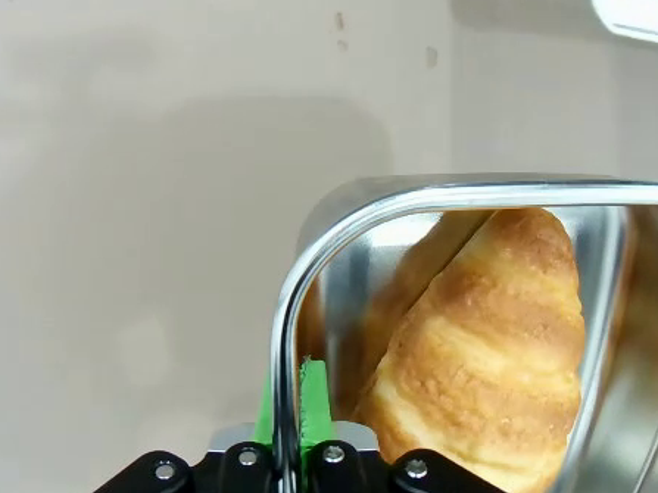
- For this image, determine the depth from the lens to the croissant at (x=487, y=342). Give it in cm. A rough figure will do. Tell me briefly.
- About 17 centimeters.
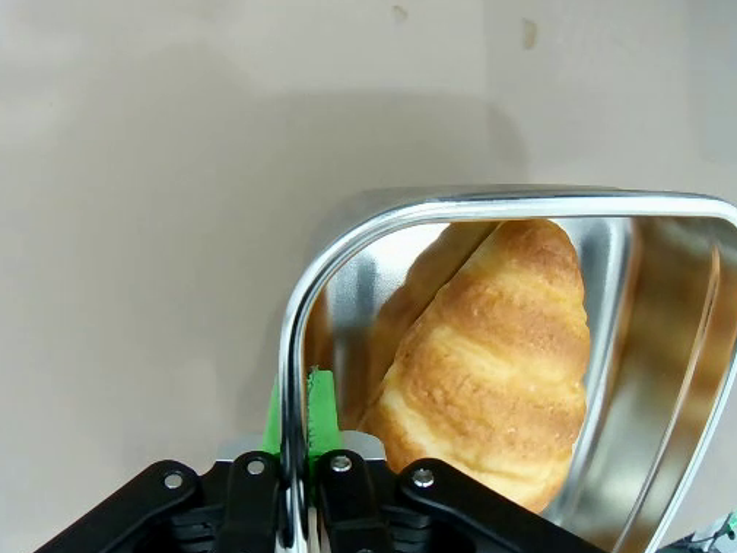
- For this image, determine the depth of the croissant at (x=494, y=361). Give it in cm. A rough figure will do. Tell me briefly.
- About 17 centimeters.
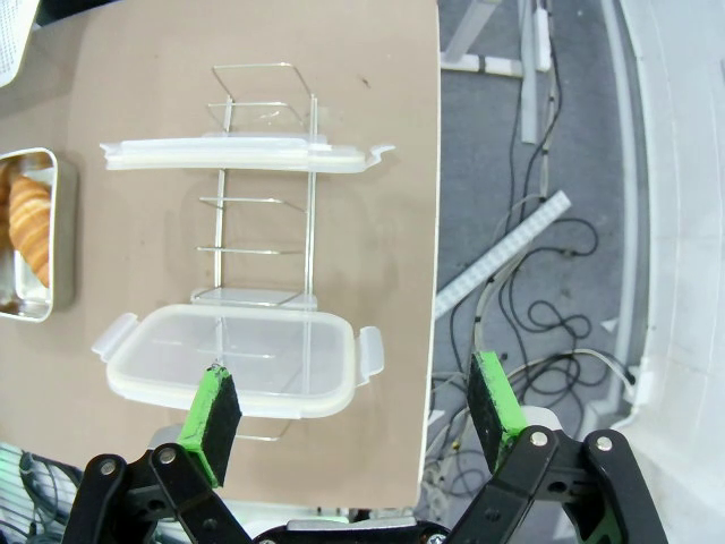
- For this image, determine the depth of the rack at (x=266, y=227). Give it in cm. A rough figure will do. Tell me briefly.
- About 39 centimeters.
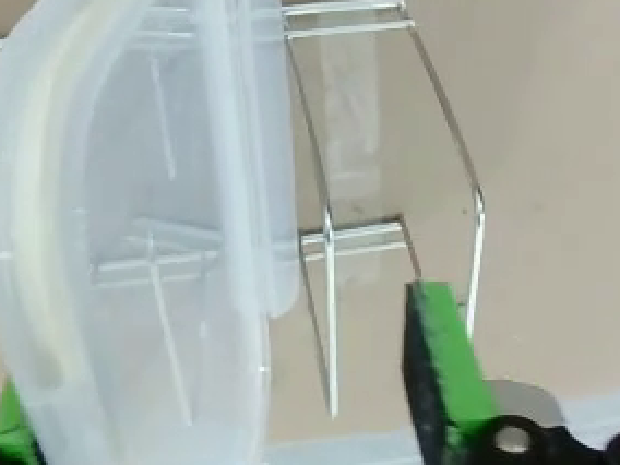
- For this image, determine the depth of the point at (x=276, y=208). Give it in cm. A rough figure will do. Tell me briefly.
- About 27 centimeters.
